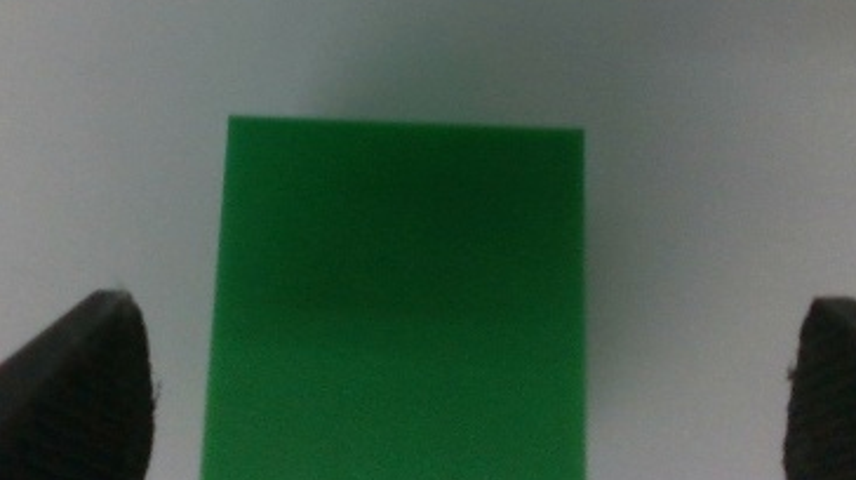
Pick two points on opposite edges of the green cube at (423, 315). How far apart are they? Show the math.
Actual span ≈ 4.9 cm
Edges: (216, 308), (585, 321)
Span in the image = √((585 − 216)² + (321 − 308)²) = 369 px
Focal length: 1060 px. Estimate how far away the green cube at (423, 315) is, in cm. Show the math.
Depth = focal length × actual span / span in the image = 1060 × 4.9 / 369 = 14.1 cm
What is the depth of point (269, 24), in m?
0.20
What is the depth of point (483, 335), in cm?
14.1
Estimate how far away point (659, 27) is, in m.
0.20
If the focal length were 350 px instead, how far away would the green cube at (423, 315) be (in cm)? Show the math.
Depth = focal length × actual span / span in the image = 350 × 4.9 / 369 = 4.6 cm
